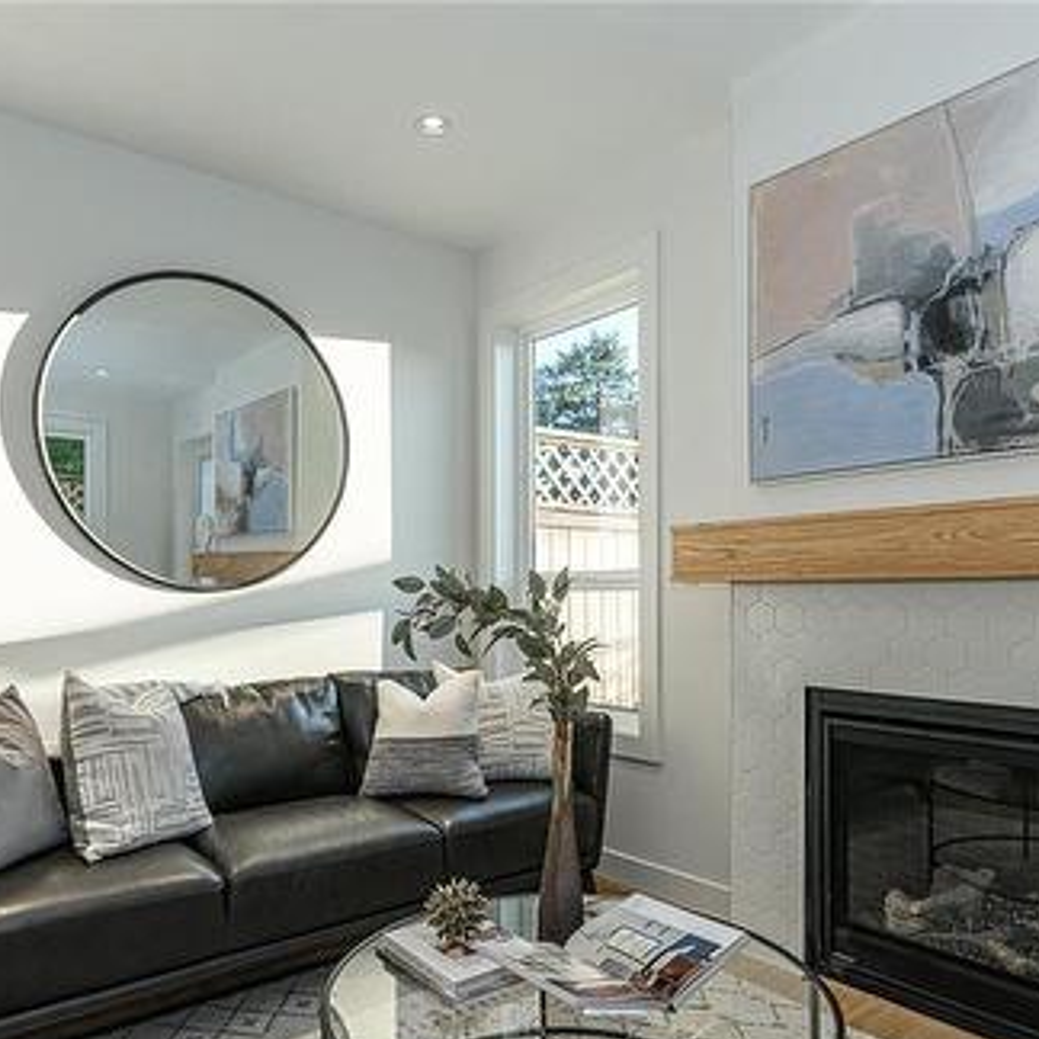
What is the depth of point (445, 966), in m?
1.70
